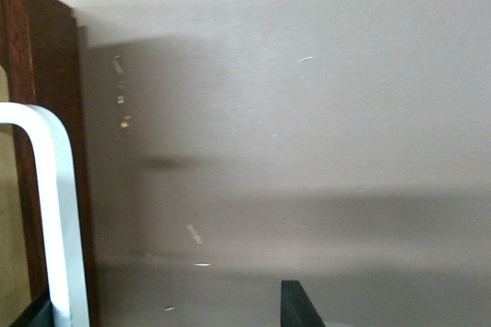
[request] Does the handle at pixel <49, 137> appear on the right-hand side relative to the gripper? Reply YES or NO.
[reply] NO
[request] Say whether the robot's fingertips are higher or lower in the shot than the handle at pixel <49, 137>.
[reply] lower
